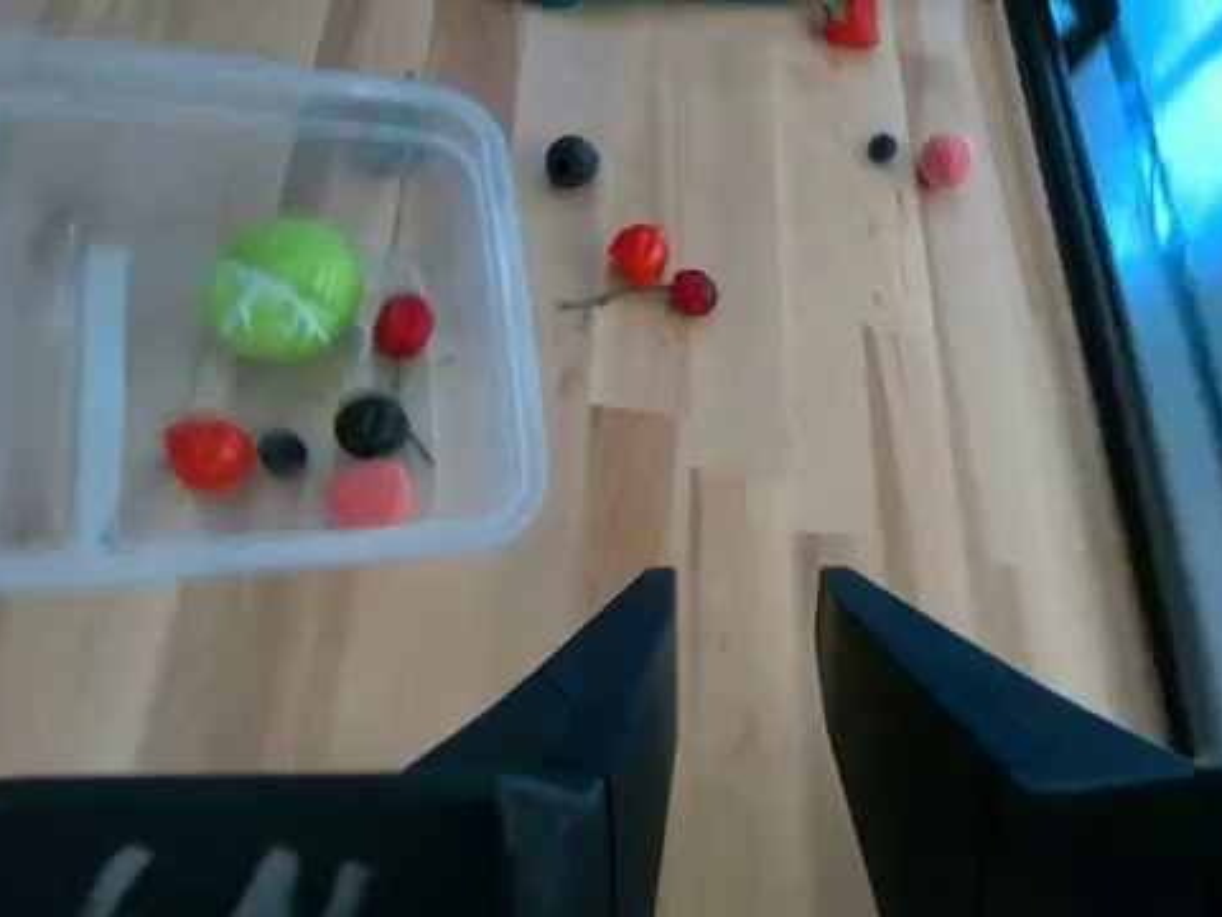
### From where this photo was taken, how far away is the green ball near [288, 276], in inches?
10.6 inches.

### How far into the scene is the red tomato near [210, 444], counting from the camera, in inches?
It's 10.5 inches away.

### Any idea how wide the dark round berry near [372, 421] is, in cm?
That'd be about 2.4 centimeters.

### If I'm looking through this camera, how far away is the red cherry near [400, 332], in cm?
Somewhere near 30.3 centimeters.

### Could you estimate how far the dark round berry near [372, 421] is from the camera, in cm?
Maybe 28.4 centimeters.

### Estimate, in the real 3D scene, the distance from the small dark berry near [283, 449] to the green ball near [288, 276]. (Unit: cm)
approx 5.9 centimeters

